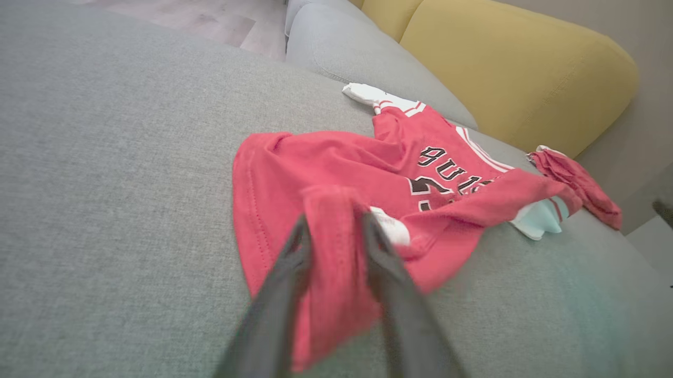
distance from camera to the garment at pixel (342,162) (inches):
7.3
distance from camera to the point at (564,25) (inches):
26.7
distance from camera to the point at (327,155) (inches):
7.4
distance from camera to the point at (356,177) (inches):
7.4
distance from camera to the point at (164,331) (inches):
4.6
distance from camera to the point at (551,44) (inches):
26.4
